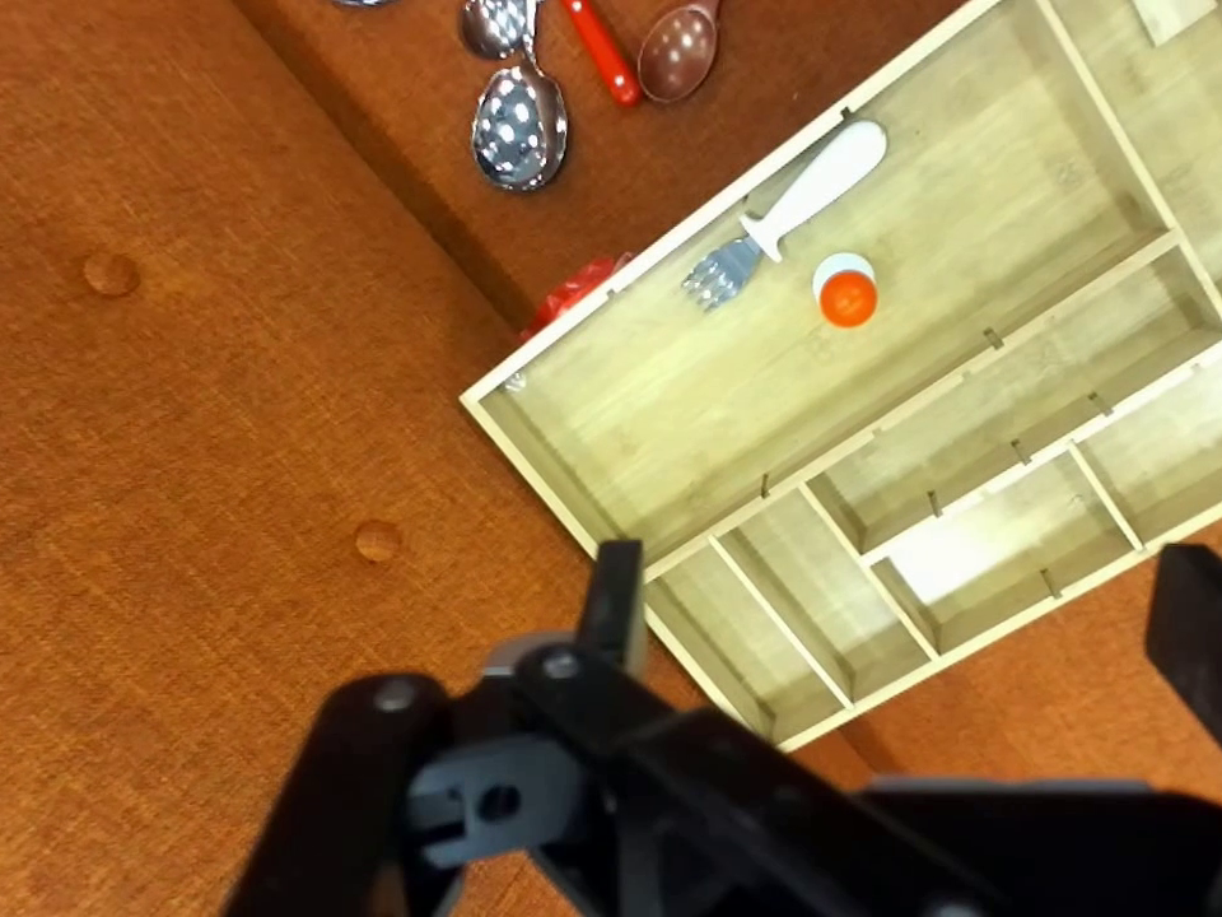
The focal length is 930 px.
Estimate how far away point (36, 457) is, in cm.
41.6
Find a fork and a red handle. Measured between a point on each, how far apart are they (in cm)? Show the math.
Fork: at (857, 148), depth ≈ 48.1 cm
Red handle: at (619, 87), depth ≈ 60.2 cm
Offset in the image plane ≈ 15.8 cm
Depth offset = 60.2 − 48.1 = 12.1 cm
Straight-line distance = √(offset in the image plane² + depth offset²) = √(15.8² + 12.1²) = 19.9 cm
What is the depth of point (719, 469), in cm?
58.0
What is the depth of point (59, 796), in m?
0.387
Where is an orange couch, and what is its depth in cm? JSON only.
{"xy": [183, 403], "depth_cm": 46.3}
